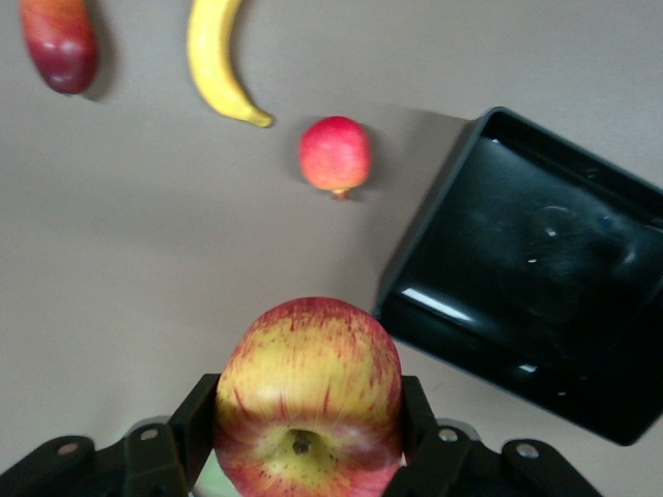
(1) What's the depth of pixel column 512, row 206 in this frame?
[A] 21.2 cm
[B] 4.5 cm
[C] 46.2 cm
[D] 9.7 cm
Solution: C
(2) If I'm looking through this camera, how far away is pixel column 502, row 426?
[A] 36.2 cm
[B] 15.1 cm
[C] 55.9 cm
[D] 23.4 cm
Solution: C
(3) Depth estimate for pixel column 110, row 21, please.
[A] 4.2 cm
[B] 44.2 cm
[C] 9.2 cm
[D] 20.2 cm
Solution: B
(4) Pixel column 516, row 27: more than 70 cm from the lens or not?
[A] Yes
[B] No
Solution: B
